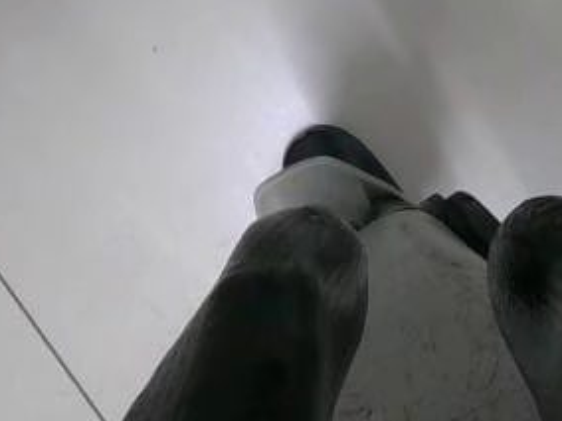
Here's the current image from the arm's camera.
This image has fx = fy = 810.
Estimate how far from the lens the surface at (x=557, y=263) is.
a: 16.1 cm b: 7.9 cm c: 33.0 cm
b
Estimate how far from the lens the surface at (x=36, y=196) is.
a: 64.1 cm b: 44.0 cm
a
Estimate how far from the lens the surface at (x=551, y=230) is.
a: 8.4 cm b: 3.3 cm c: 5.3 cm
a
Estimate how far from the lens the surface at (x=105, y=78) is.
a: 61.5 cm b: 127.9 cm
a
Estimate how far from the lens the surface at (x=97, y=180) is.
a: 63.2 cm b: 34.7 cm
a
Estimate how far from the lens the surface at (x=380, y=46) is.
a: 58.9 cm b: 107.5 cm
a
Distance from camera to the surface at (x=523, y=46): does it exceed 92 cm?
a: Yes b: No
b
